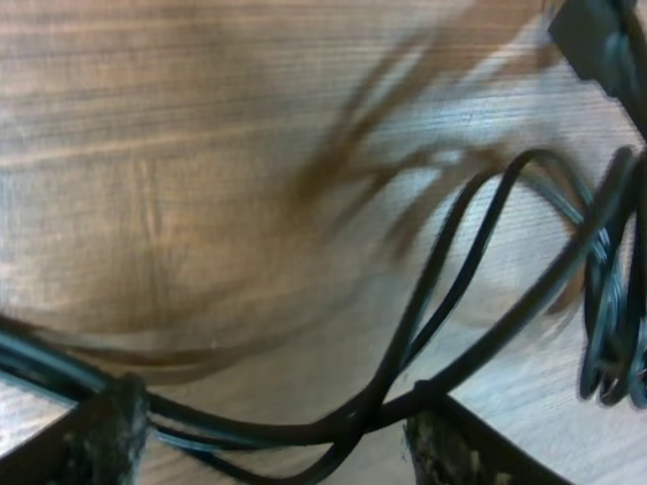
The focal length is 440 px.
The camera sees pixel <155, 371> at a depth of 4.5 inches.
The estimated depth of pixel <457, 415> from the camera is 3.1 inches.
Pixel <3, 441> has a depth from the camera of 4.0 inches.
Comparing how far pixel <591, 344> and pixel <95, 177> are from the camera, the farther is pixel <591, 344>.
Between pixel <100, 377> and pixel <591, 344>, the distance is 7.8 inches.
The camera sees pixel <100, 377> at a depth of 4.2 inches.
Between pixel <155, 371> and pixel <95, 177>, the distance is 2.1 inches.
